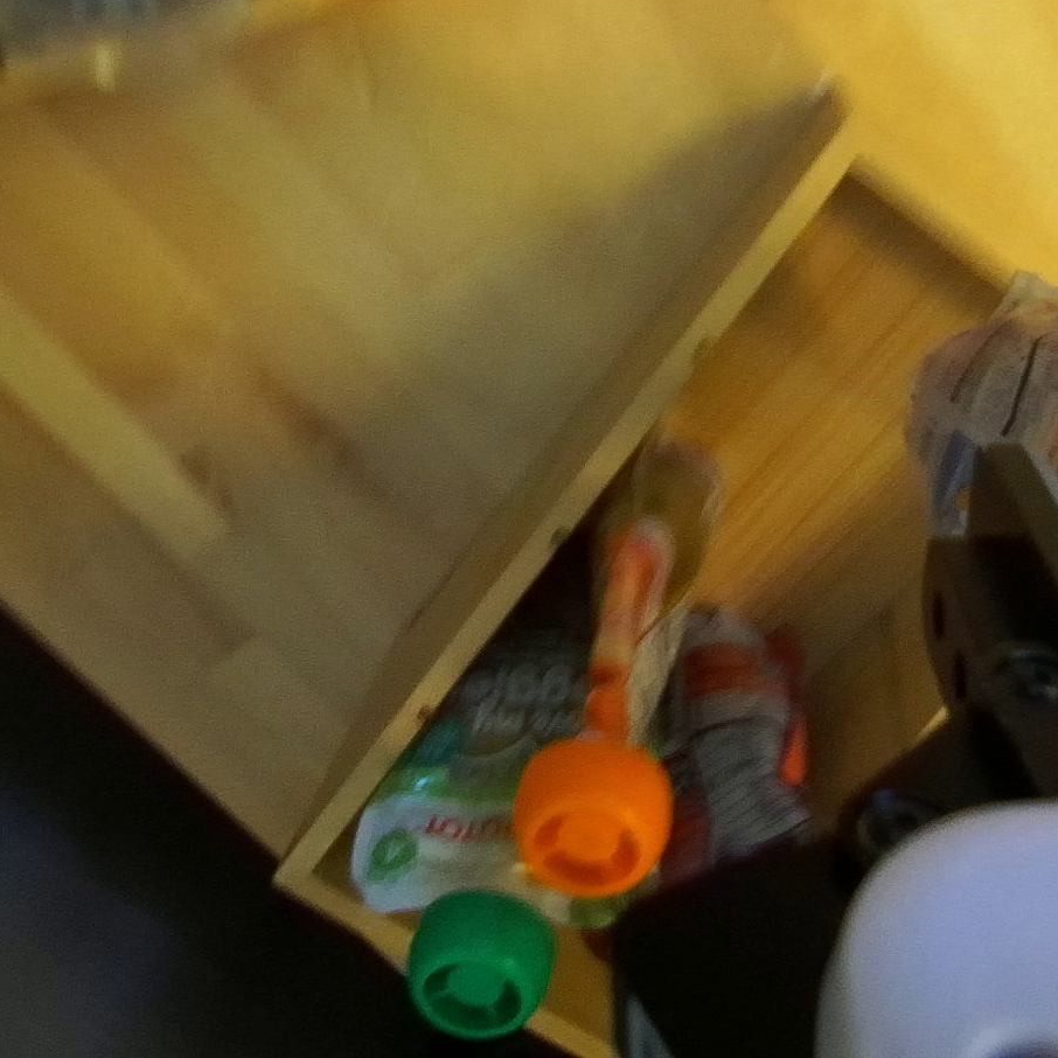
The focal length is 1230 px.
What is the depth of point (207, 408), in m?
0.408
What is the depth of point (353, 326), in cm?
39.0
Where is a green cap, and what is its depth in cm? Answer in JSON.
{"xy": [482, 951], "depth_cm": 26.6}
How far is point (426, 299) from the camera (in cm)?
38.3
